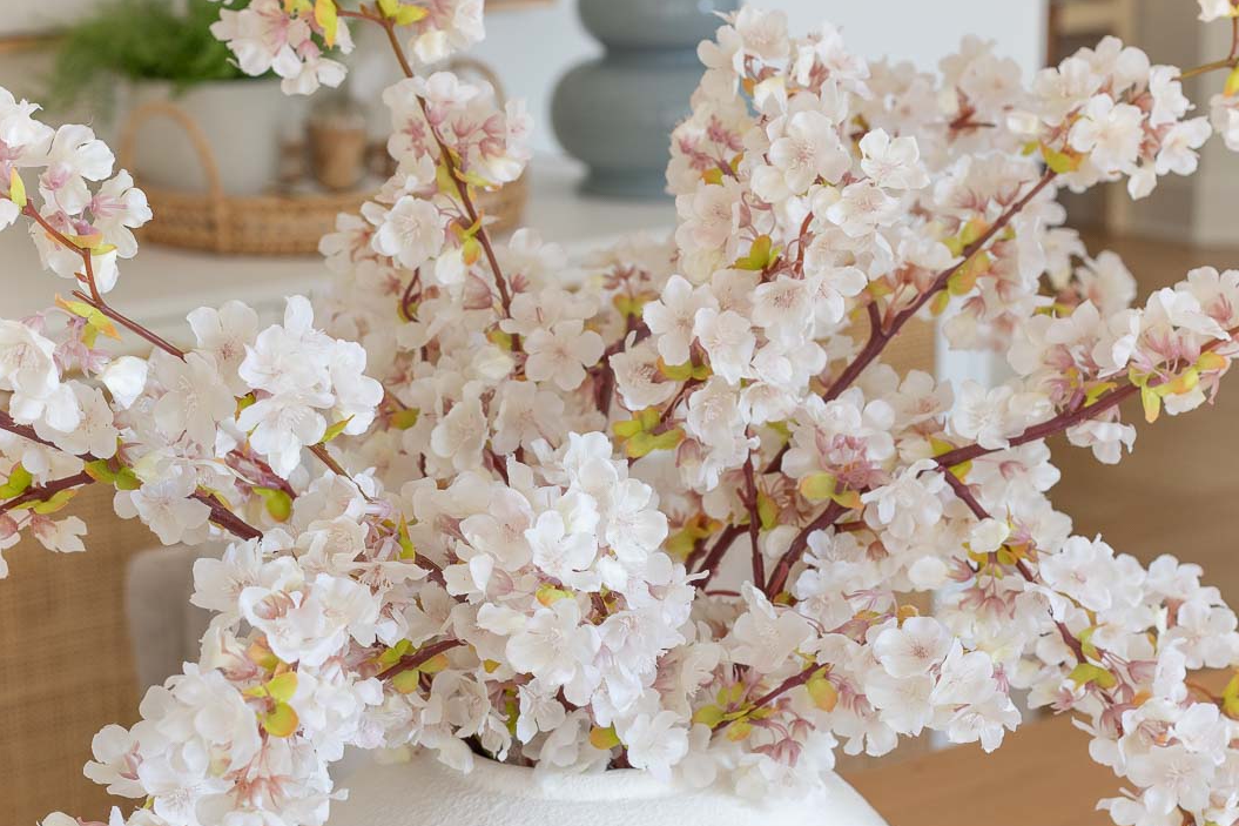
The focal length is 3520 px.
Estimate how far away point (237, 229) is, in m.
3.244
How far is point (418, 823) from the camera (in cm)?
182.8
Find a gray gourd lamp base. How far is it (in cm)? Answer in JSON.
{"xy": [641, 31], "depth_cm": 359.2}
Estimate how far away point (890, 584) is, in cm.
181.5
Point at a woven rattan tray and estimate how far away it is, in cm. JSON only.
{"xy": [271, 209], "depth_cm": 322.5}
